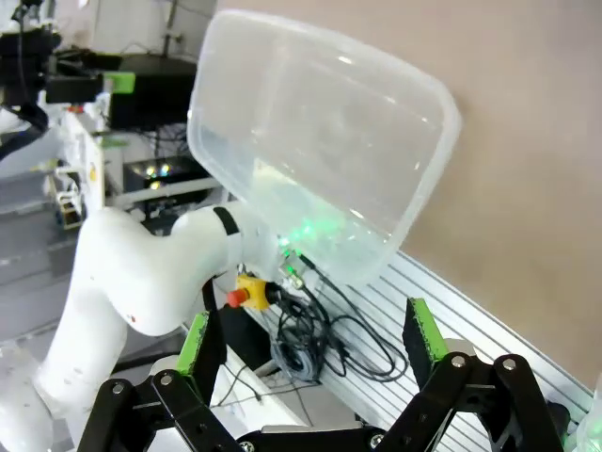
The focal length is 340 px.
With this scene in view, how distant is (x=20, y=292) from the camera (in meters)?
2.181

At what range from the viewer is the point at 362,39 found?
37.9 cm

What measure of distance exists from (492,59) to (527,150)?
99mm

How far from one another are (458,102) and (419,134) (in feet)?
0.196

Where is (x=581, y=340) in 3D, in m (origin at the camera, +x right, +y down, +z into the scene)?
(0.296, 0.113, 0.261)

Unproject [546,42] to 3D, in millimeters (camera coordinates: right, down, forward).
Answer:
(240, -187, 235)

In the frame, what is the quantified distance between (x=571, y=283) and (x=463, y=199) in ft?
0.495

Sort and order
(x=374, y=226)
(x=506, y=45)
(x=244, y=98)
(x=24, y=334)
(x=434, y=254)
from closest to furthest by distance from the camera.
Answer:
1. (x=506, y=45)
2. (x=434, y=254)
3. (x=374, y=226)
4. (x=244, y=98)
5. (x=24, y=334)

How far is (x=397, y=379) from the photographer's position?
615 mm

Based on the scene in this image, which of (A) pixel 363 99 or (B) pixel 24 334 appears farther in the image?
(B) pixel 24 334

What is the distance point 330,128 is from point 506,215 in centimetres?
25.0

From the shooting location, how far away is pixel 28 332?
2.069 meters

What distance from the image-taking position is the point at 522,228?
29.8 centimetres

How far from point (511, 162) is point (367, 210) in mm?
190

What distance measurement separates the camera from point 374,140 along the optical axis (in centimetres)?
40.1

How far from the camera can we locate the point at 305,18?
0.430 m

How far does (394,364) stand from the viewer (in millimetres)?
611

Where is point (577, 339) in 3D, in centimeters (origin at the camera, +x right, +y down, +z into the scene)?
(29.2, 11.2, 26.5)

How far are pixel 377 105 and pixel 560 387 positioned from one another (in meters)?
0.400

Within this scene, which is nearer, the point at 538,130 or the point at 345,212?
the point at 538,130

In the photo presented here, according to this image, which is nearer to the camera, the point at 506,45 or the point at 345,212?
the point at 506,45

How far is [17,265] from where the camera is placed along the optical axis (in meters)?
2.267

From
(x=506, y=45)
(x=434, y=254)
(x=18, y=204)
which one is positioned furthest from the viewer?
(x=18, y=204)
